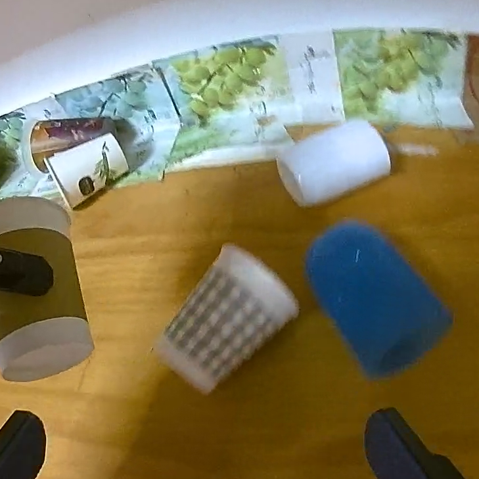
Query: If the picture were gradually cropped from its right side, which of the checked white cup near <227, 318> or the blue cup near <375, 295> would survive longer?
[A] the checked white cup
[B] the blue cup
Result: [A]
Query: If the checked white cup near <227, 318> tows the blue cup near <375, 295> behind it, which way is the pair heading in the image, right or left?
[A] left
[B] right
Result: [A]
